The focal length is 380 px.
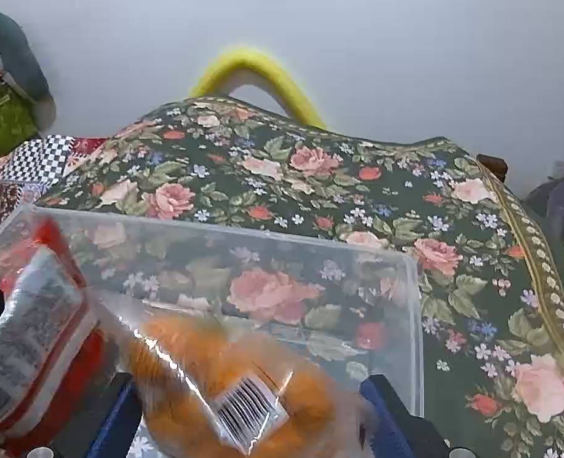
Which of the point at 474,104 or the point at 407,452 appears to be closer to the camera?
the point at 407,452

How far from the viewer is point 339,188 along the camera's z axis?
0.455 meters

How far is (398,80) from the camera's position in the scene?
1223mm

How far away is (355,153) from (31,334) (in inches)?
18.99

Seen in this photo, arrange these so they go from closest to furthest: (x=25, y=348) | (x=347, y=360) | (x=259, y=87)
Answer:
(x=25, y=348) < (x=347, y=360) < (x=259, y=87)

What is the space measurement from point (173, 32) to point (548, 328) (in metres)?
1.386

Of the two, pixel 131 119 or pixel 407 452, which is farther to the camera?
pixel 131 119

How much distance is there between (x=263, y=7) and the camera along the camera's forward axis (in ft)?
3.741

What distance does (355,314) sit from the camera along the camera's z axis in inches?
8.85

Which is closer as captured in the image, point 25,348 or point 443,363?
point 25,348

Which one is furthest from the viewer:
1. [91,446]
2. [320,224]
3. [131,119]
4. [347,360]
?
[131,119]

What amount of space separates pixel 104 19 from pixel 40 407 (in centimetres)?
149.2

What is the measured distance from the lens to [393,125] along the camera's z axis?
1.325 metres

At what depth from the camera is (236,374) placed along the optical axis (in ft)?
0.357

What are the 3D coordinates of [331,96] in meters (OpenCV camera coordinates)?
(0.180, -0.479, 1.303)

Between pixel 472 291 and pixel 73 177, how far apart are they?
0.493 metres

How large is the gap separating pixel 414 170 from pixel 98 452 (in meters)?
0.473

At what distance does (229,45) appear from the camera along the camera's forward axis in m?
1.234

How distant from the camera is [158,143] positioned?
463 mm

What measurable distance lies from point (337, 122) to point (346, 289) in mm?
1234

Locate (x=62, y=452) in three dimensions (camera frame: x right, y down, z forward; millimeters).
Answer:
(-50, 50, 65)

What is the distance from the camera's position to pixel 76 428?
7.5 centimetres

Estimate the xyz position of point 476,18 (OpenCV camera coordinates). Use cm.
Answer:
(66.1, -73.4, 102.2)
